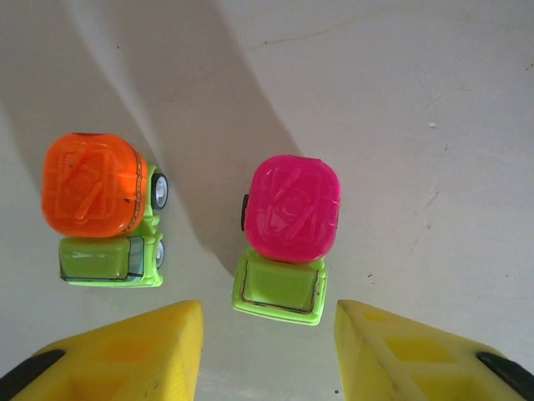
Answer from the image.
lateral correction for the orange-topped car at (103, 192) ... left
jaw tip to the small wheel at (160, 184) distance ... 2 inches
range to the orange-topped car at (103, 192) ... 3 inches
